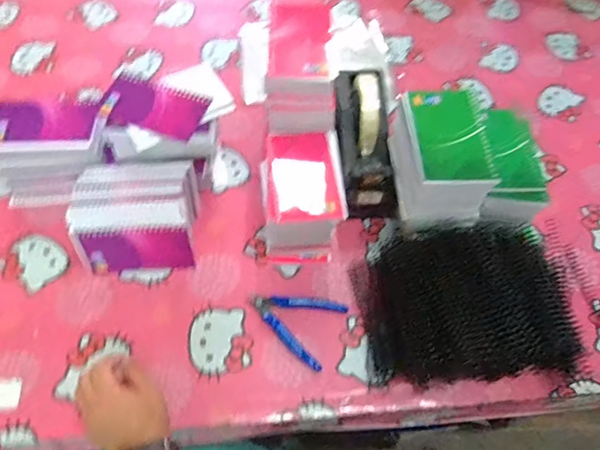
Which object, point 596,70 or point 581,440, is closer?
point 596,70

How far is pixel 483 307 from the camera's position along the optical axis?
570 millimetres

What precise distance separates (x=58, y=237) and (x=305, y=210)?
1.096ft

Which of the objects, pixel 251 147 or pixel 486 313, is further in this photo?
pixel 251 147

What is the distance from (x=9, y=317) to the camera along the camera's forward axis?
1.842ft

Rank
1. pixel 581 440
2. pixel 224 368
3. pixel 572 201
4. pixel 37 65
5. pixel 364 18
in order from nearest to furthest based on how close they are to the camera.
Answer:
1. pixel 224 368
2. pixel 572 201
3. pixel 37 65
4. pixel 364 18
5. pixel 581 440

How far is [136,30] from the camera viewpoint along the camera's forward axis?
0.842 metres

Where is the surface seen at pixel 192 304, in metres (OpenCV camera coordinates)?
(-0.133, 0.099, 0.578)

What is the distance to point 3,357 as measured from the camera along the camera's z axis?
539 millimetres

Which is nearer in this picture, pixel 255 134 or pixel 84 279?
pixel 84 279

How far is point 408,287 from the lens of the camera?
589 mm

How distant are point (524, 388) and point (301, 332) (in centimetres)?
26.6

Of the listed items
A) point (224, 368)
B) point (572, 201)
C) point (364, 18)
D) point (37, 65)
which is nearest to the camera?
point (224, 368)

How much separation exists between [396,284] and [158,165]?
33.8 centimetres

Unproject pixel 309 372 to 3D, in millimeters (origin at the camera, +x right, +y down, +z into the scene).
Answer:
(11, 172, 542)

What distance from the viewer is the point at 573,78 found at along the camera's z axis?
79.9 cm

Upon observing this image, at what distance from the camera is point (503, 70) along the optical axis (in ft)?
2.692

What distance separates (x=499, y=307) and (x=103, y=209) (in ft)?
1.615

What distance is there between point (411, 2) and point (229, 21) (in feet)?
1.232

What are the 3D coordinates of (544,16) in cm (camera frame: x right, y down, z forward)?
(47.8, -40.7, 90.8)

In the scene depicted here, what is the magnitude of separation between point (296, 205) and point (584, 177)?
1.574ft

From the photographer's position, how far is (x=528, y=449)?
1.270m

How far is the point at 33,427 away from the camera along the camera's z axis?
0.501 metres
